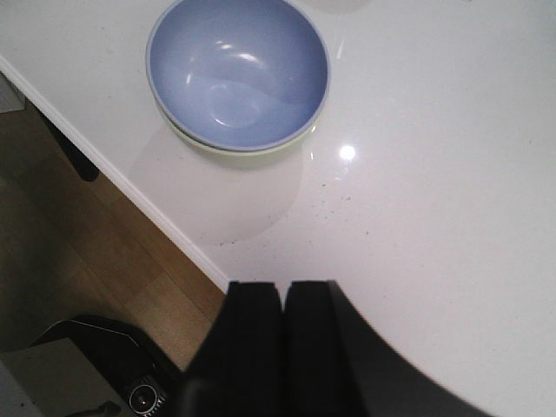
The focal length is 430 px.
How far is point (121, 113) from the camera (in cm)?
37.9
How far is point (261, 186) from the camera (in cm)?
35.6
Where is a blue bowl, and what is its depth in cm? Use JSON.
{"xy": [238, 73], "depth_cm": 37.2}
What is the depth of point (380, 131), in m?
0.39
